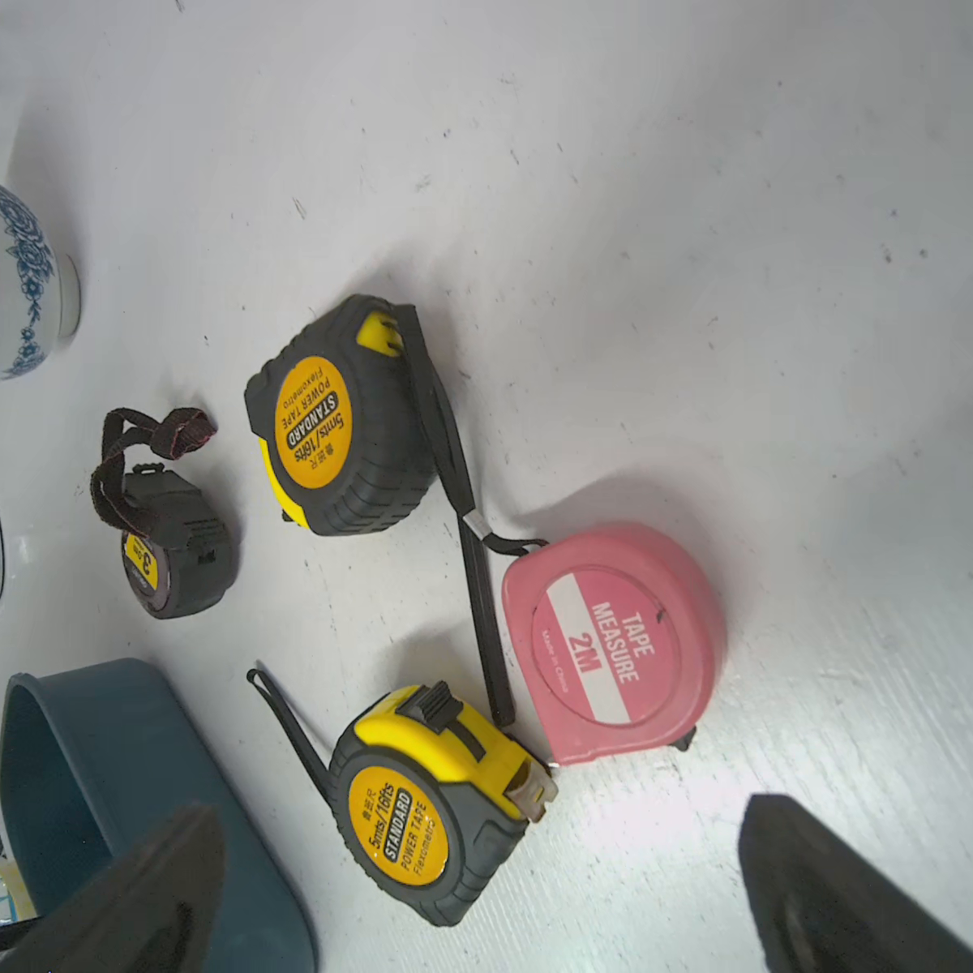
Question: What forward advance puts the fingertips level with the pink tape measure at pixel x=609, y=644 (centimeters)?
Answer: 5 cm

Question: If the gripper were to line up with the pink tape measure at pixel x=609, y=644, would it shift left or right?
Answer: right

